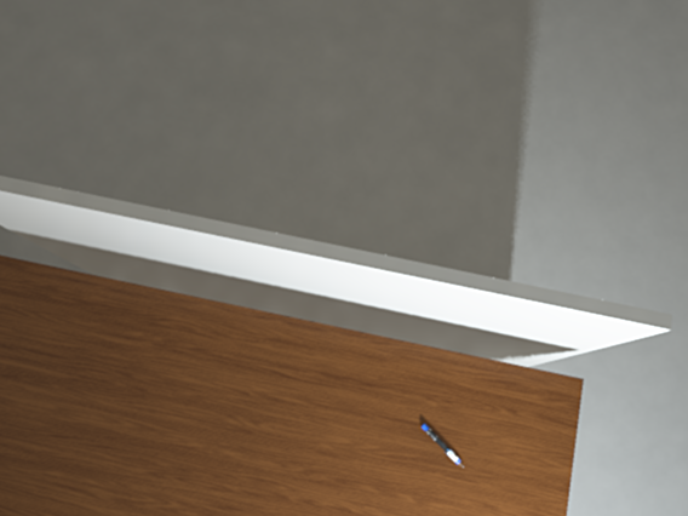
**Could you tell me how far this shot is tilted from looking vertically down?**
13 deg

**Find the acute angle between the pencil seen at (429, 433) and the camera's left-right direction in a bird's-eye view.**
46 deg

